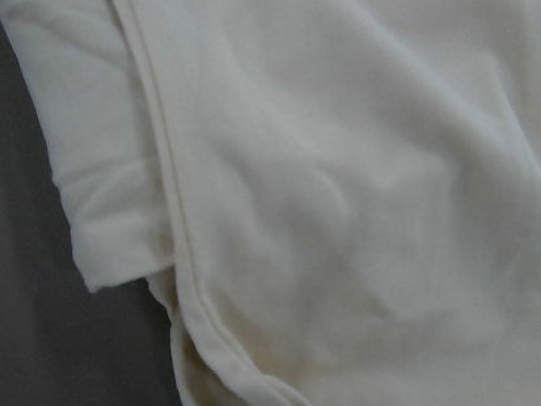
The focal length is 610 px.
[request] From the camera's viewpoint, is the spot at pixel 421,389 closer in than the spot at pixel 256,388? (yes/no)
[reply] no
[request] Give the depth of the spot at pixel 330,108 relative to the camera. Answer in mm.
[reply] 164
[request] I want to know how far the spot at pixel 529,76 is from the camera. Answer in mm.
[reply] 185
